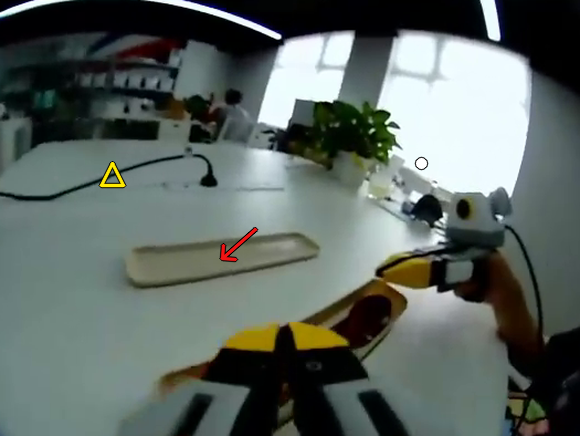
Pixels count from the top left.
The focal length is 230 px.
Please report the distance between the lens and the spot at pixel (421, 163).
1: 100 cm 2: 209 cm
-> 2
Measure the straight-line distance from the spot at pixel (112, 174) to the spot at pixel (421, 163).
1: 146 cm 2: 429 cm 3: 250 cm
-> 3
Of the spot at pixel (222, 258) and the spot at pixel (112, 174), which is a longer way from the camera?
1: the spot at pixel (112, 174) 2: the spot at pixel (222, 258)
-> 1
